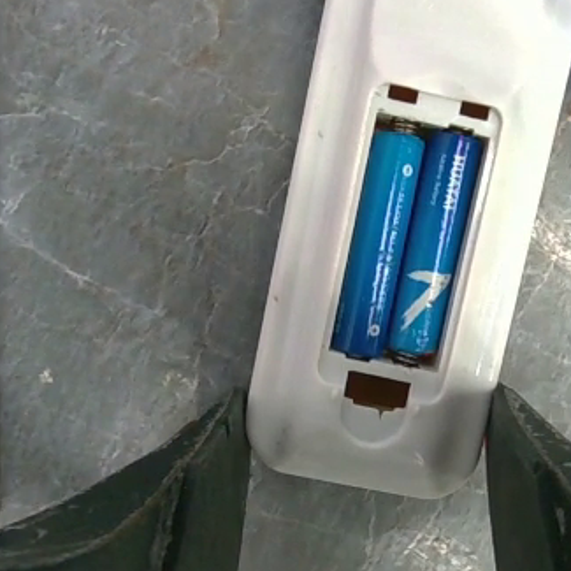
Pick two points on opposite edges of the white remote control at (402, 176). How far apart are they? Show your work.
Actual span ~ 4.8 cm
Opposite edges: (296, 155), (537, 203)
Span in the image = sqrt((537 - 296)**2 + (203 - 155)**2) = 246 px
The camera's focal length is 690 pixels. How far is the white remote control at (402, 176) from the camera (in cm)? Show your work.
Depth = focal length * actual span / span in the image = 690 * 4.8 / 246 = 13.5 cm
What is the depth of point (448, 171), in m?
0.13
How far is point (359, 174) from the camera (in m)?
0.13
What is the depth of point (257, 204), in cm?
14.6
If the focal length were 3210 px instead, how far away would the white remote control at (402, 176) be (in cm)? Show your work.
Depth = focal length * actual span / span in the image = 3210 * 4.8 / 246 = 62.6 cm
